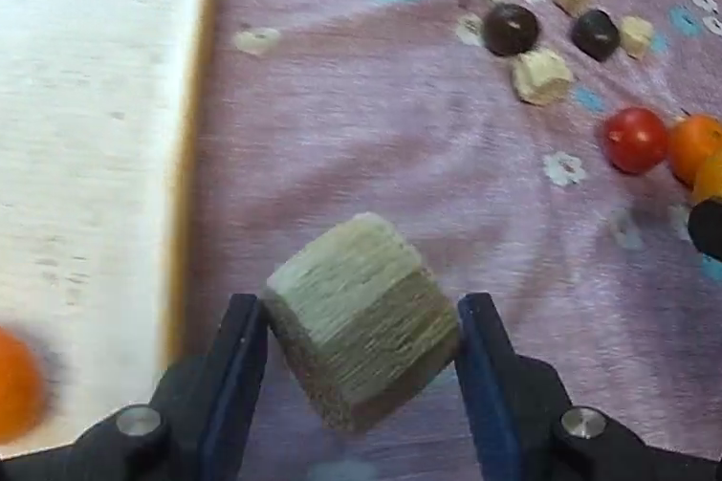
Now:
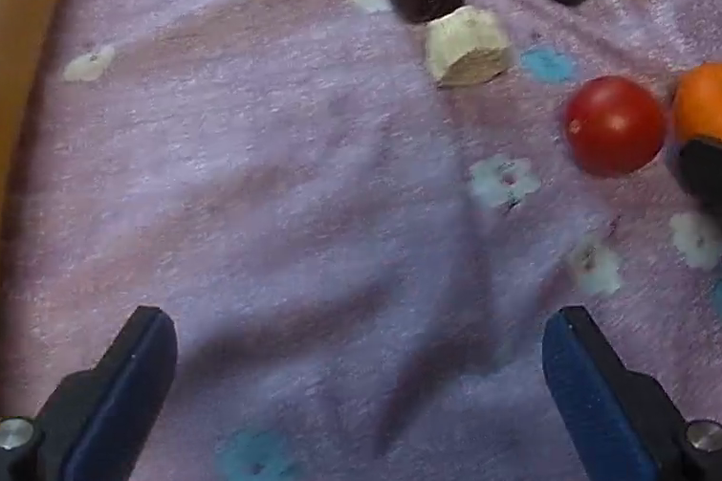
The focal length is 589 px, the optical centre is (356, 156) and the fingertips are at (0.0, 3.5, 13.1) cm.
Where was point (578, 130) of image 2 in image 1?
[619, 138]
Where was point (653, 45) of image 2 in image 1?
[653, 95]
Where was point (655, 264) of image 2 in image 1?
[662, 236]
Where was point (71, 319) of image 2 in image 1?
[255, 238]
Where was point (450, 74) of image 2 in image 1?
[535, 93]
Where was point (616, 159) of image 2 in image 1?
[640, 160]
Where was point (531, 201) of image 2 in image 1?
[583, 184]
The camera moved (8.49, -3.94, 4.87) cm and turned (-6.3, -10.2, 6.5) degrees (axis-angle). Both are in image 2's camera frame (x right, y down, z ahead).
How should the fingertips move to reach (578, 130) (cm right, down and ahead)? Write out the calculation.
In image 1: (619, 138)
Lens distortion: too large to triangulate
Depth ≈ 15.9 cm
Right of the camera ≈ 6.3 cm
Down from the camera ≈ -0.7 cm
Offset = (right, down, depth) − fingertips = (6.3, -0.7, 15.9) − (0.0, 3.5, 13.1) = (6.3, -4.2, 2.8) cm
Is that point where the fingertips would close? no
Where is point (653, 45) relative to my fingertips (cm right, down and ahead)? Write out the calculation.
In image 1: (653, 95)
Lens distortion: too large to triangulate
Depth ≈ 18.8 cm
Right of the camera ≈ 10.6 cm
Down from the camera ≈ -4.0 cm
Offset = (right, down, depth) − fingertips = (10.6, -4.0, 18.8) − (0.0, 3.5, 13.1) = (10.6, -7.5, 5.7) cm
Is that point where the fingertips would close? no
